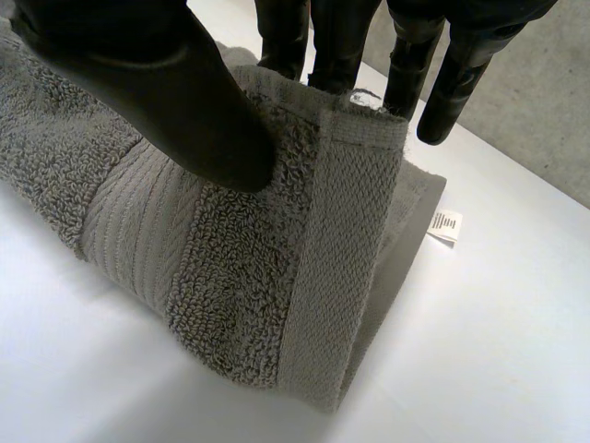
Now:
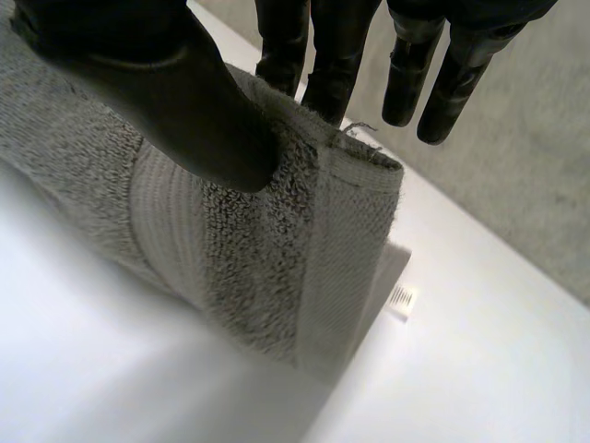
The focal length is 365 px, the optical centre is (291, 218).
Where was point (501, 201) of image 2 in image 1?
[536, 132]
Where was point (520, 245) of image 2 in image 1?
[558, 179]
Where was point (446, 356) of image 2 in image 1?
[501, 280]
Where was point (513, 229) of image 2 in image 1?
[549, 161]
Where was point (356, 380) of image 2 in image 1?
[407, 304]
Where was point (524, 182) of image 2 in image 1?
[562, 107]
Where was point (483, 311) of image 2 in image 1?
[532, 238]
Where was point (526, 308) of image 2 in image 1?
[576, 237]
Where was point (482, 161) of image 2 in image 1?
[513, 90]
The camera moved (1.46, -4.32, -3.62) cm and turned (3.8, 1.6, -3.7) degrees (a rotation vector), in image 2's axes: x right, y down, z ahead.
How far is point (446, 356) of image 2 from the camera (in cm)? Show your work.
Match in image 1: (501, 280)
Lens distortion: small
With the camera's turn undone = (501, 280) rotated by (-3.8, -1.6, 3.7) degrees = (485, 317)
Shift in x = 485 - 446 = 39 px
Pixels from centre = 485 - 291 = 194 px
Depth = (focal length * move right - pixels from centre * move ahead) / shift = (365 * 1.46 - 194 * (-3.62)) / 39 = (532.9 - (-702.28)) / 39 = 1235.18 / 39 = 31.7 cm
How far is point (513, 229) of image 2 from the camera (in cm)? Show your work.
Match in image 1: (549, 161)
Lens distortion: small
With the camera's turn undone = (549, 161) rotated by (-3.8, -1.6, 3.7) degrees = (535, 202)
Shift in y = 202 - 229 = -27 px
Pixels from centre = 202 - 218 = -16 px
Depth = (focal length * move down - pixels from centre * move ahead) / shift = (365 * (-4.32) - (-16) * (-3.62)) / (-27) = (-1576.8 - 57.92) / (-27) = -1634.72 / (-27) = 60.5 cm
